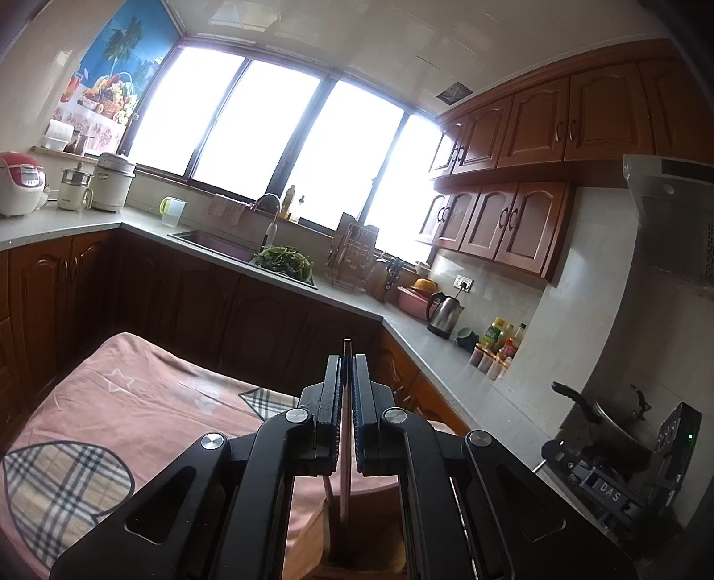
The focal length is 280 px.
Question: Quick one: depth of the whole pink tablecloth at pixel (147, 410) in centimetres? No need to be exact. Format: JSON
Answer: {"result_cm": 31}

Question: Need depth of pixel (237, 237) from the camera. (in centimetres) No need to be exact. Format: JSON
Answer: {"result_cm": 163}

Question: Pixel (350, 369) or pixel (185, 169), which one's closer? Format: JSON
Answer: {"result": "pixel (350, 369)"}

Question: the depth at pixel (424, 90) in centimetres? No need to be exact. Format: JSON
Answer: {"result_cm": 150}

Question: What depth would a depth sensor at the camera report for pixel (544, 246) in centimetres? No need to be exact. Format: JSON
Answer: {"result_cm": 84}

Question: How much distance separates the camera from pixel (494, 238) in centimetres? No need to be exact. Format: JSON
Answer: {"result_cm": 113}

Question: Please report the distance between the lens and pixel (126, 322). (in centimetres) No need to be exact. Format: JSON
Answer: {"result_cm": 111}

